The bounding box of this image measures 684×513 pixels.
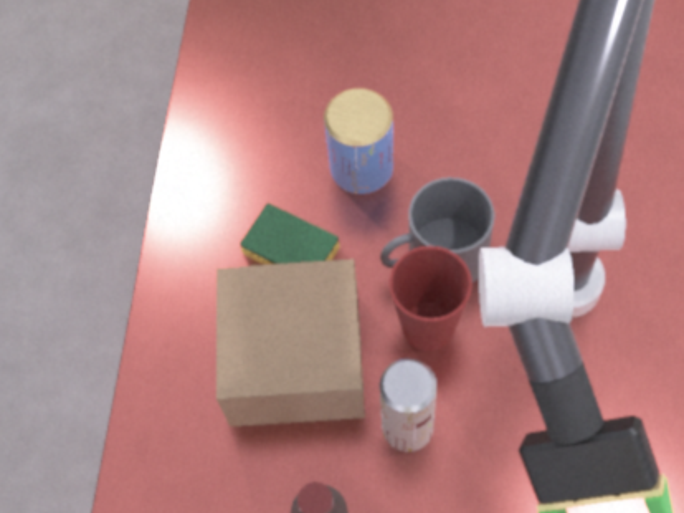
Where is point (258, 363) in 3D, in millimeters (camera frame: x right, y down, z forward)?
(-82, 105, 1065)

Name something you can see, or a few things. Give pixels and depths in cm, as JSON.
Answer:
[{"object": "mug", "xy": [448, 222], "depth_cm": 121.8}, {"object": "sponge", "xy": [286, 239], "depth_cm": 119.7}, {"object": "can", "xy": [359, 139], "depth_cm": 114.8}]

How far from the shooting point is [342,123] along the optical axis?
1.159 m

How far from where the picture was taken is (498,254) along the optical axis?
794 millimetres

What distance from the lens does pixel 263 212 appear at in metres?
1.213

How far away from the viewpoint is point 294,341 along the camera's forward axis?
1.073 meters

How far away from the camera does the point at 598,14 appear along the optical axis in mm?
760

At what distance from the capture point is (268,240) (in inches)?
47.13

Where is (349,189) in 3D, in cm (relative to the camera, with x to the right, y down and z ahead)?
(0.9, -7.6, 123.8)

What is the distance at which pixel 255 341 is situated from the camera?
42.33 inches

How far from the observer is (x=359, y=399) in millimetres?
1074

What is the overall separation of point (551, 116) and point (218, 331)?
0.444m
